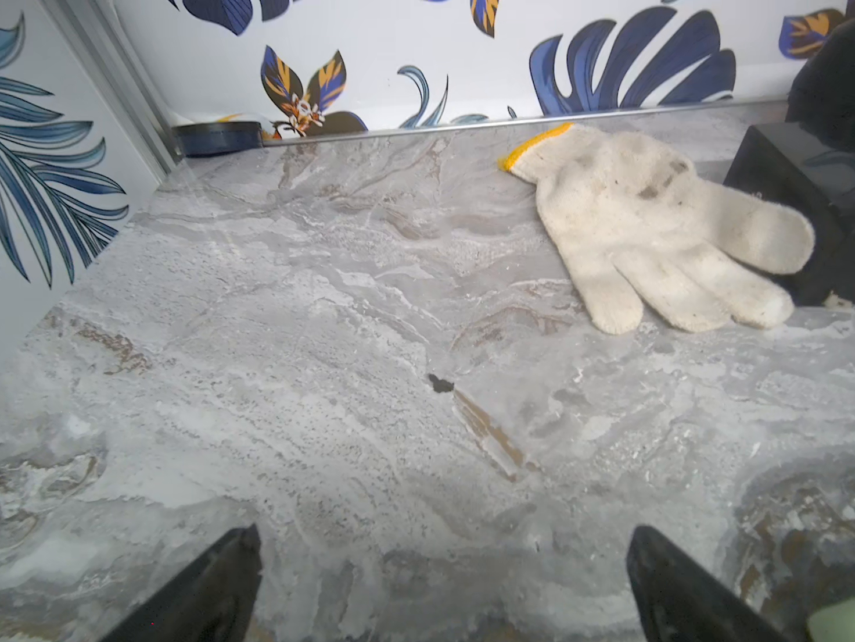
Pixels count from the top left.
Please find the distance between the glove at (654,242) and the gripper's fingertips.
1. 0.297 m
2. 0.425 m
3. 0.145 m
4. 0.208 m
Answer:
4
